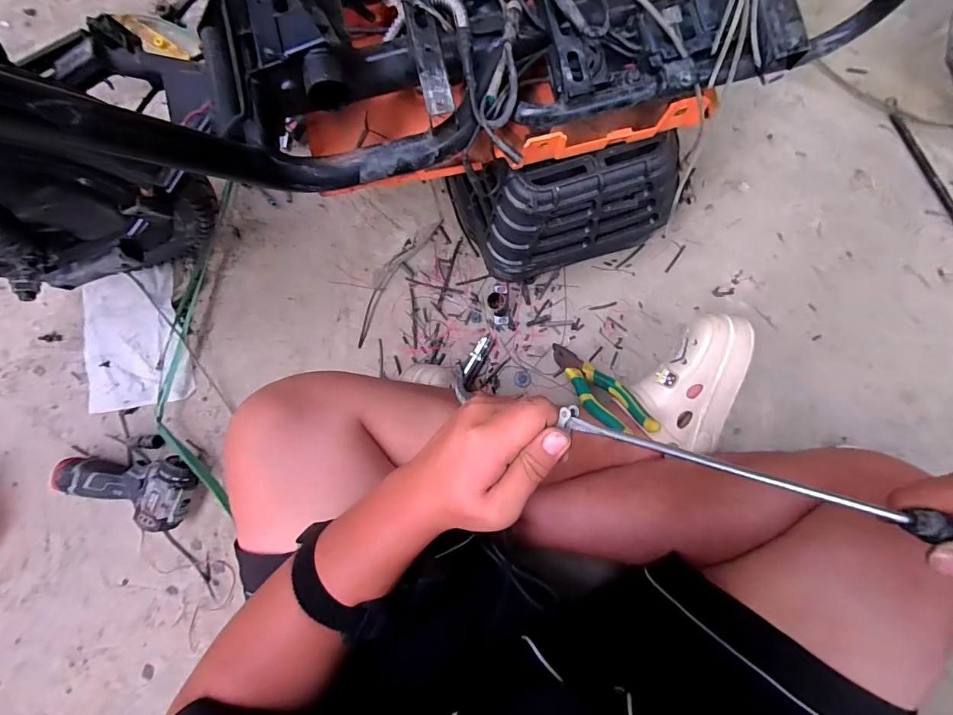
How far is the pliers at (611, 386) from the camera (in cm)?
56.2
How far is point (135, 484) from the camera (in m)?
0.607
